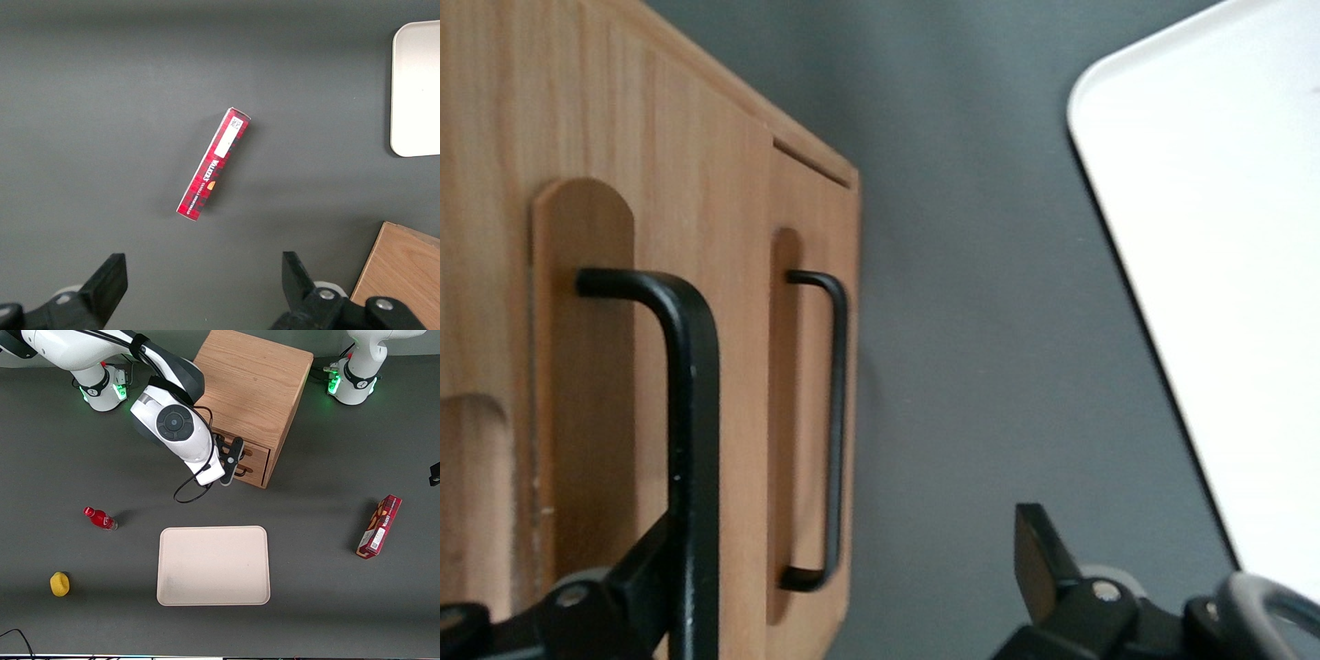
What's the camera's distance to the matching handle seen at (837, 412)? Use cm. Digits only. 27.1
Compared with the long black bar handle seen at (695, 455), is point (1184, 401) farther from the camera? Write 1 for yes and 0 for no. 1
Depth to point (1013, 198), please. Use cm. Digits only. 36.4
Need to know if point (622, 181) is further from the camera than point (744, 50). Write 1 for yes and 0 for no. 0
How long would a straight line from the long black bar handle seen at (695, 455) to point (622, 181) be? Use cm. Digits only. 8.5
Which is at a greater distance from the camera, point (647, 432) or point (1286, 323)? point (1286, 323)
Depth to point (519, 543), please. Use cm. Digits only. 12.3
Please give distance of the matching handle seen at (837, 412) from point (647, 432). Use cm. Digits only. 12.0
